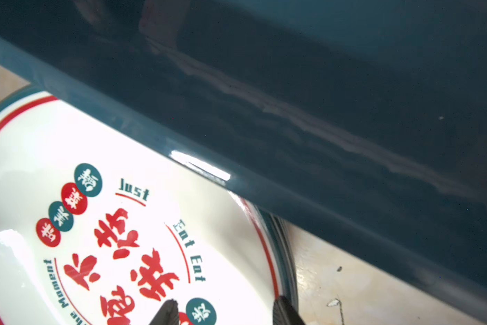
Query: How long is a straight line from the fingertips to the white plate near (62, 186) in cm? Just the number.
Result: 11.8
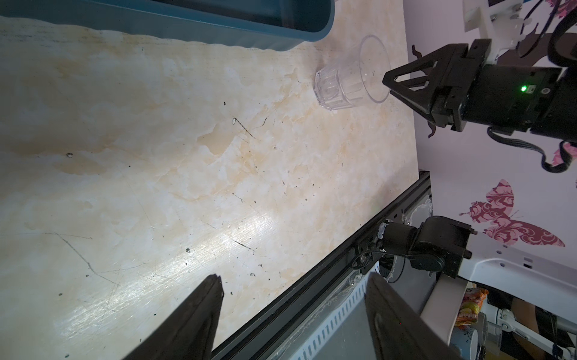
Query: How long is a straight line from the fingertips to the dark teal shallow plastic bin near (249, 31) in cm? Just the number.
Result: 19.1
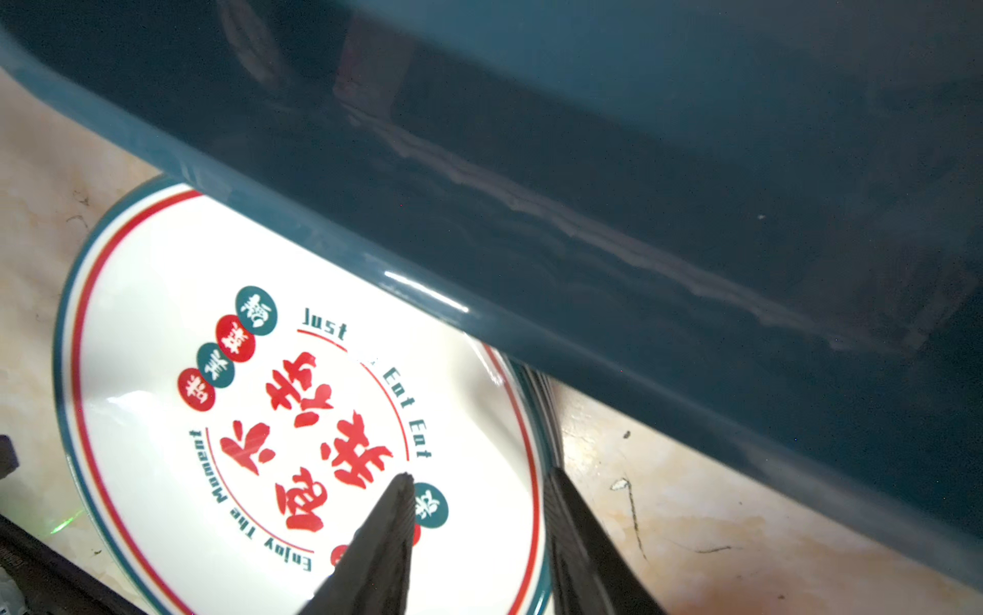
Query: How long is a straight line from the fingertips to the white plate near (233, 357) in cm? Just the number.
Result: 11.4
